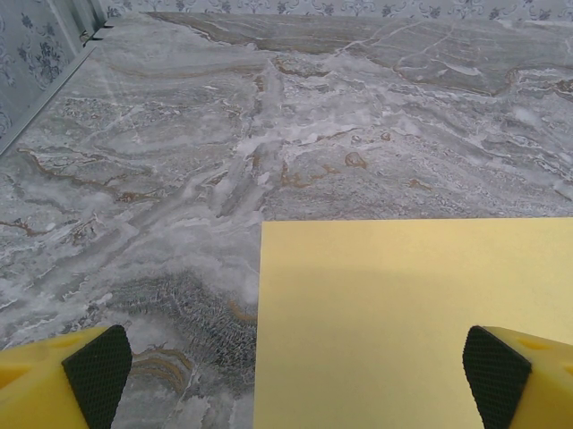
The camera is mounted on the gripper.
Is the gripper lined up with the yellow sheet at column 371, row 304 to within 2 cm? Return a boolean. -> False
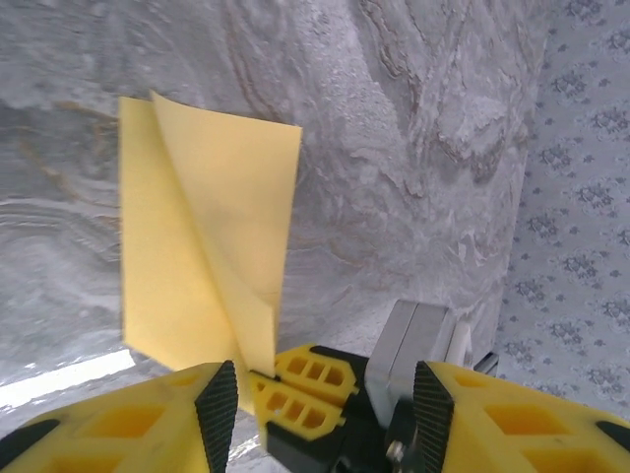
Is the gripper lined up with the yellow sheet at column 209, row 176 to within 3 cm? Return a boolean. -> False
